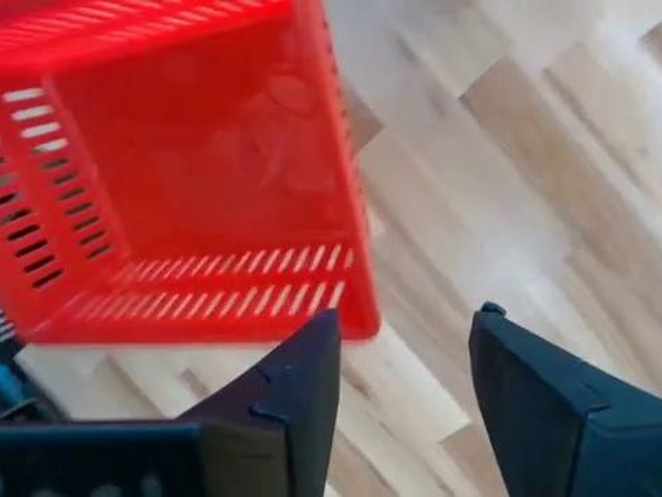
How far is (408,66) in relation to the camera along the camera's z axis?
10.90 inches

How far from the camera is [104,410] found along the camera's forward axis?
426 mm

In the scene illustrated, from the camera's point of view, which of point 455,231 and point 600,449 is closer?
point 600,449

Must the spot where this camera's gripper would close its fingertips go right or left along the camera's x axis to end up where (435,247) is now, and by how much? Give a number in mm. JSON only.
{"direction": "right", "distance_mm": 50}

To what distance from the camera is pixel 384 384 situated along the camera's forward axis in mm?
327

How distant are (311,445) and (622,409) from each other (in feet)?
0.151

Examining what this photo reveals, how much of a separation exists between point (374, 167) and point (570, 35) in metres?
0.138

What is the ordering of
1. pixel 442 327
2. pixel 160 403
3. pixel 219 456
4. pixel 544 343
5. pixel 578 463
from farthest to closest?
pixel 160 403, pixel 442 327, pixel 544 343, pixel 578 463, pixel 219 456

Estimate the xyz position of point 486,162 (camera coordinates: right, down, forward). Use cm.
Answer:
(9.7, -5.4, 27.3)

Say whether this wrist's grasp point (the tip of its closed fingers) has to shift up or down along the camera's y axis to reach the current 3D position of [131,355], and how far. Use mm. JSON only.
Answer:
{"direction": "down", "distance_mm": 74}

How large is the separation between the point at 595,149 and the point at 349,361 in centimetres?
21.6

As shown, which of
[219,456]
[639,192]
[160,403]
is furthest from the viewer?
[160,403]

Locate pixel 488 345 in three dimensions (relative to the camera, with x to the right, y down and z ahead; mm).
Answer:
(32, 20, 88)

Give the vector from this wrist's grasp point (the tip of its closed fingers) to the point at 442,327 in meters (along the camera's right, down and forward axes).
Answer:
(0.058, 0.036, 0.196)

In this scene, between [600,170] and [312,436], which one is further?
[600,170]

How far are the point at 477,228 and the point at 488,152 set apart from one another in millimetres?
48

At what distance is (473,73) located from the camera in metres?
0.265

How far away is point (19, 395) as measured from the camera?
44.2cm

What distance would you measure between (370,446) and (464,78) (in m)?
0.272

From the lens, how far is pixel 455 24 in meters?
0.263

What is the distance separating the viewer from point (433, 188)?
0.940ft

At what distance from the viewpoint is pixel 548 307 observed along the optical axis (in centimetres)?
27.7

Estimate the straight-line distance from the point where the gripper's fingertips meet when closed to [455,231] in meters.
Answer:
0.192

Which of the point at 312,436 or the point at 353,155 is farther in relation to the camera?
the point at 353,155

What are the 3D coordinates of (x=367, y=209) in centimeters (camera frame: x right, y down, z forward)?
(2.6, -2.7, 30.4)

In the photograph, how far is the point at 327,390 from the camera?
83mm
